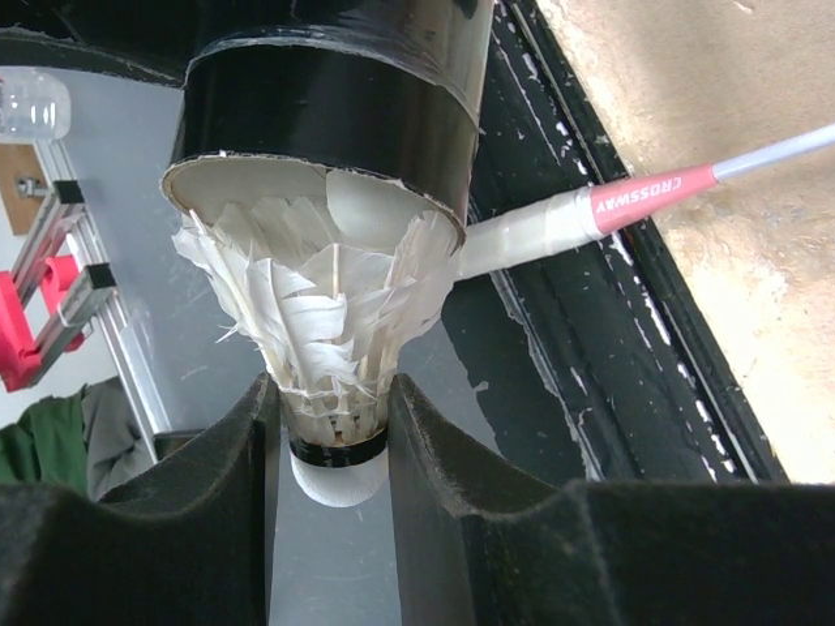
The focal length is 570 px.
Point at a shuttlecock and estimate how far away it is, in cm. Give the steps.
Pixel: (329, 268)
Opposite edges: (254, 341), (450, 221)
Apparent span = √((450 − 254)² + (341 − 221)²) = 230 px
Real span ≈ 4.7 cm
Depth = focal length × real span ÷ apparent span = 570 × 4.7 ÷ 230 = 11.6 cm
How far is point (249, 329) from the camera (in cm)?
12.0
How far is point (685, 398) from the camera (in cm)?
26.0
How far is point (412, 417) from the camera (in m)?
0.106
